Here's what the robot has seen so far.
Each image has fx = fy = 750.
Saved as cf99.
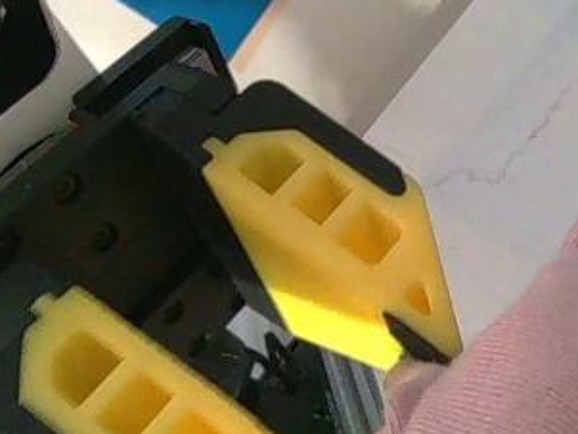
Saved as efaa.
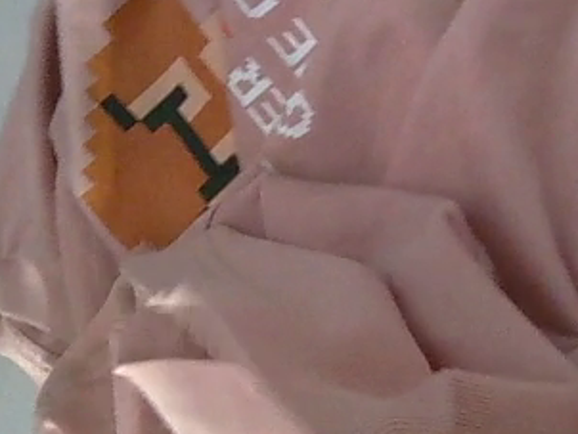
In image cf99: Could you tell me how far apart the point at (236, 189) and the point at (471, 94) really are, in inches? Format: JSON {"result_in": 18.6}
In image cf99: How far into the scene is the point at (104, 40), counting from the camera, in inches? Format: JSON {"result_in": 27.1}
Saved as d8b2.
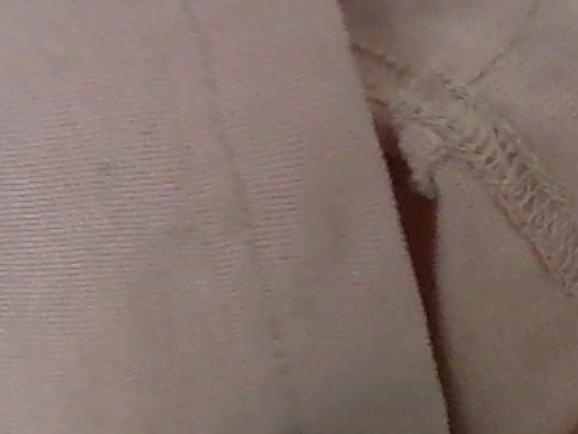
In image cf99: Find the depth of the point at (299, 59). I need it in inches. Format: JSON {"result_in": 28.4}
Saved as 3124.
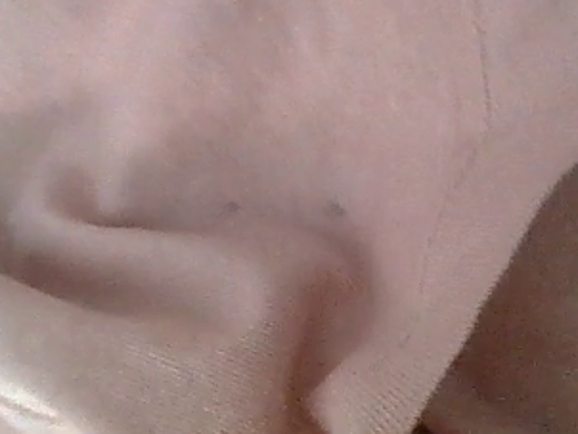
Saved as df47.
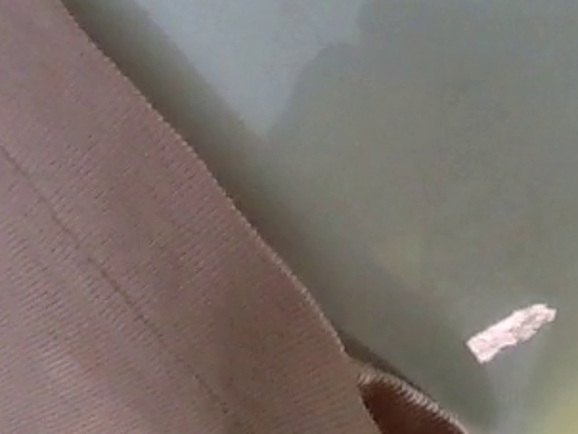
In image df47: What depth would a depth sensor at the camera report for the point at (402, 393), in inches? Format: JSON {"result_in": 3.6}
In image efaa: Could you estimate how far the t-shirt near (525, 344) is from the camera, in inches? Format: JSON {"result_in": 6.3}
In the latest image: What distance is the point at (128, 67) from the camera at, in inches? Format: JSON {"result_in": 3.3}
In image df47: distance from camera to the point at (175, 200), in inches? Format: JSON {"result_in": 3.6}
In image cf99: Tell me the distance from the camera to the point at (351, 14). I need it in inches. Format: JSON {"result_in": 27.8}
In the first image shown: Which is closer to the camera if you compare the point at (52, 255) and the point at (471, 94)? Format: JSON {"result": "point at (52, 255)"}
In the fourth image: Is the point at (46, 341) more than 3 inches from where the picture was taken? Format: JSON {"result": true}
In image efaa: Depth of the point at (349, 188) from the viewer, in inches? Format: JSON {"result_in": 8.5}
